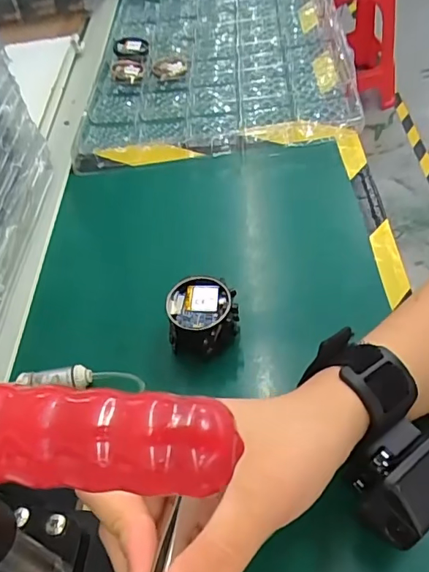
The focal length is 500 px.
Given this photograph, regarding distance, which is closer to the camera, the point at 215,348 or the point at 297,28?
the point at 215,348

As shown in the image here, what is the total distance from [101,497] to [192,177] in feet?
1.309

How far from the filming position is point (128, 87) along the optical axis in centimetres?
63.7

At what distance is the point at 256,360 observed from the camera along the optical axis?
59.6 cm

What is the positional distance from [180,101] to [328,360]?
0.452 m

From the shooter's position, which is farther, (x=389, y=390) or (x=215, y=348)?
(x=215, y=348)

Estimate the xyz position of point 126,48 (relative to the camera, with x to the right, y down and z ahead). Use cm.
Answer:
(-12.1, -32.3, 69.8)

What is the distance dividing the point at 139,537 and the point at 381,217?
0.350 meters

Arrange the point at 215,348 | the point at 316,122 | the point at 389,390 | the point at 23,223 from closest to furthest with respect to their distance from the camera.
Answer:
the point at 389,390, the point at 215,348, the point at 23,223, the point at 316,122

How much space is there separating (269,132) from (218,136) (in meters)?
0.053

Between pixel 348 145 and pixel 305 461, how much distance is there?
0.375 m

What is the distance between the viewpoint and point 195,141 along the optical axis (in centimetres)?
52.3

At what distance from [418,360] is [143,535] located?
0.540ft

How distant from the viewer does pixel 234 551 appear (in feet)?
0.533

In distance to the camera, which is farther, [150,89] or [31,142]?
[150,89]

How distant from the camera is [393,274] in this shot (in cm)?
38.3

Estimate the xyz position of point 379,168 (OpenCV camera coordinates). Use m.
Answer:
(0.542, -0.383, 1.668)

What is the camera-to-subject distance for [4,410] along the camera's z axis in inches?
3.48

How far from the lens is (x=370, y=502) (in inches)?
8.93

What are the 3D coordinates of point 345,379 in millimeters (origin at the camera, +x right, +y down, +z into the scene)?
(62, 44, 233)

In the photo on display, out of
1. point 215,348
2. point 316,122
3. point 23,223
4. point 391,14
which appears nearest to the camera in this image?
point 215,348

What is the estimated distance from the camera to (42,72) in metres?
0.646

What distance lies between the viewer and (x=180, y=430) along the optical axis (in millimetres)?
87
